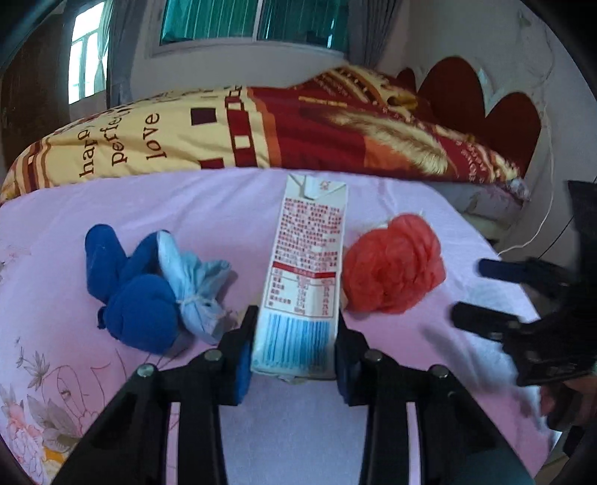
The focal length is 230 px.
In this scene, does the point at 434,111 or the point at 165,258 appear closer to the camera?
the point at 165,258

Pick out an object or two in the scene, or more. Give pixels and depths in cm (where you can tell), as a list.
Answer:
- pink bedsheet (187, 209): 24.8 cm
- crumpled red plastic bag (392, 261): 14.0 cm
- white milk carton (306, 261): 10.8 cm
- red headboard (457, 93)

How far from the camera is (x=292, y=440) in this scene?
0.098 metres

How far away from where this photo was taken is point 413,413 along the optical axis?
4.35 inches

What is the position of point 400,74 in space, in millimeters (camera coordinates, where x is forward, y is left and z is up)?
(1252, -878, 1453)

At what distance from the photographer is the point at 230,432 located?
97mm

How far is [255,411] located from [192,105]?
18.59 inches

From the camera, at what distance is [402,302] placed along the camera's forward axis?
0.526 feet

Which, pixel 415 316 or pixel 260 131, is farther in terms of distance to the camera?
pixel 260 131

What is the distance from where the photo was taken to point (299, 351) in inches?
3.55

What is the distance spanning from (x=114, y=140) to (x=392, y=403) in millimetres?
515

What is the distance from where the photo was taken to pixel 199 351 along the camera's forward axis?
133 millimetres

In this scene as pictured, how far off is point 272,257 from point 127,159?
406 millimetres

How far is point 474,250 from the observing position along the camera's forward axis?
25.9 centimetres

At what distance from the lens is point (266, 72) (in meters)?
1.301

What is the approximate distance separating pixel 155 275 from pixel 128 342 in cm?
4.6

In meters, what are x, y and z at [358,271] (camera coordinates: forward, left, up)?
(0.141, -0.042, -0.011)

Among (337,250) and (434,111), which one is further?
(434,111)
